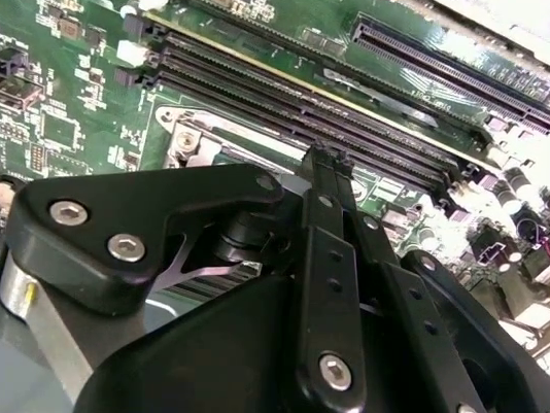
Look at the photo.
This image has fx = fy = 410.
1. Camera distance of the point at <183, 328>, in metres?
That's 0.067 metres.
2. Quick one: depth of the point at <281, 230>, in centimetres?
I'd estimate 11.1 centimetres.
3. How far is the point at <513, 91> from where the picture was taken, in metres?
About 0.152 metres from the camera.
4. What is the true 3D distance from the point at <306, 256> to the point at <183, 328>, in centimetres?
It's about 3.0 centimetres.
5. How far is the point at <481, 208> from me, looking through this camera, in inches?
It's about 7.6 inches away.
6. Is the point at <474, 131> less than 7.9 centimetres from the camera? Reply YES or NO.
NO
